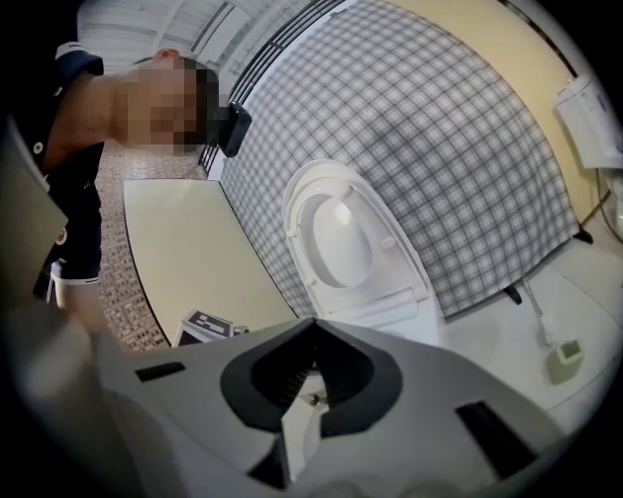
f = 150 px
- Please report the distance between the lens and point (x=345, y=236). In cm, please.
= 48.2
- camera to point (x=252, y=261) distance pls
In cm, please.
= 117.6
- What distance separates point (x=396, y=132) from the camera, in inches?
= 17.5
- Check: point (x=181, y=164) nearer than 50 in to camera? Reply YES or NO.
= NO
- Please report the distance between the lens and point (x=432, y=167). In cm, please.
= 43.1
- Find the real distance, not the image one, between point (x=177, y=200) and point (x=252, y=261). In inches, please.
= 30.0
